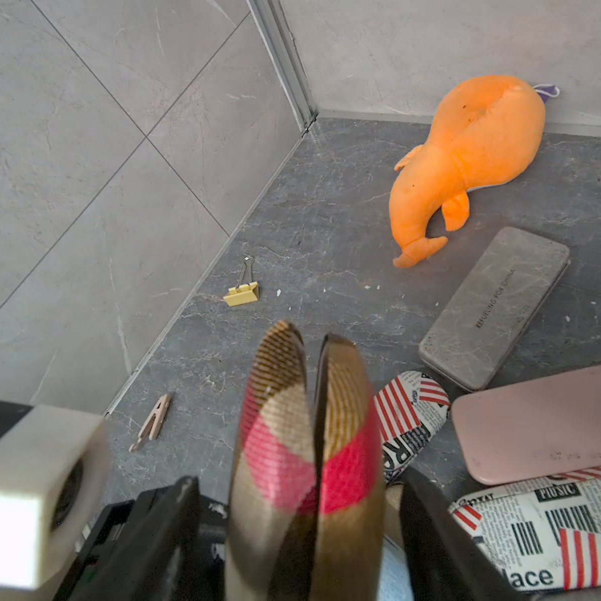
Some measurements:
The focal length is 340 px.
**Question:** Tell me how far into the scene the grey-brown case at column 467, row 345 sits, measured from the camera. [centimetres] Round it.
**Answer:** Roughly 32 centimetres.

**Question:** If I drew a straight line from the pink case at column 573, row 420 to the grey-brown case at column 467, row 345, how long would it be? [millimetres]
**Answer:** Approximately 94 millimetres.

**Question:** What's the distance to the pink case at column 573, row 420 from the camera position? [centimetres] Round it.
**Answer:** It's 27 centimetres away.

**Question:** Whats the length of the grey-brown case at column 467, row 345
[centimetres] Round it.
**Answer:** 16 centimetres, roughly.

